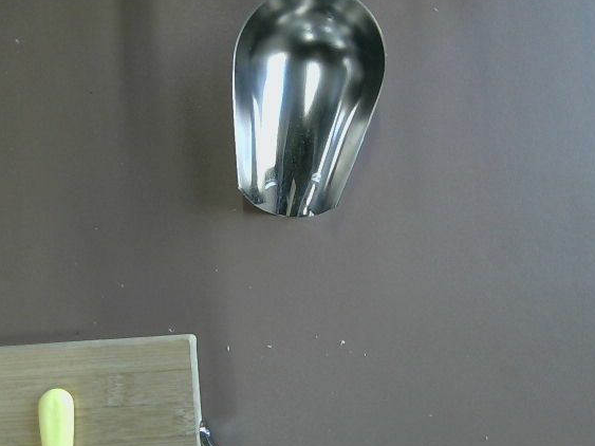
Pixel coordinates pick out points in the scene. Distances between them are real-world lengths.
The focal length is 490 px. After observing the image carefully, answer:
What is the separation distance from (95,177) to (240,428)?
0.670ft

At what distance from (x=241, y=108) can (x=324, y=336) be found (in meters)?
0.167

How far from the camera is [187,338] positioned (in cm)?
33.0

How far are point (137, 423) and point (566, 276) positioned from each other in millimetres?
313

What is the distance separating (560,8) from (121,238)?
0.354 m

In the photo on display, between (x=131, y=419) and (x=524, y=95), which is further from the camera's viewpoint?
(x=524, y=95)

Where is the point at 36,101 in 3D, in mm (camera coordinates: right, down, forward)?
(-185, -86, 342)

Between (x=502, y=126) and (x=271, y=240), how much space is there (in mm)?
183

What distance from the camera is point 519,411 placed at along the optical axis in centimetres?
34.7

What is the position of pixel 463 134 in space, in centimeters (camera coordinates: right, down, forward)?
(11.8, -6.3, 34.9)

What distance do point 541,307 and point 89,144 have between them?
34.0cm

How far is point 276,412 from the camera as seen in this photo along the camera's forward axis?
34.3cm

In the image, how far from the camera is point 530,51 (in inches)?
13.82

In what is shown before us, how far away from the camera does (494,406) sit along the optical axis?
34.7cm

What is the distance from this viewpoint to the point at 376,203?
13.67 inches

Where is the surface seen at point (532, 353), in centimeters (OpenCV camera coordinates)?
(16.5, 9.2, 34.8)

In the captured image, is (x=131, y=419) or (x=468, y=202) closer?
(x=131, y=419)

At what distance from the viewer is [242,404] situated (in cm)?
34.3

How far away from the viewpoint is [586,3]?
0.353 m

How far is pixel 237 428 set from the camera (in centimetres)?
34.2
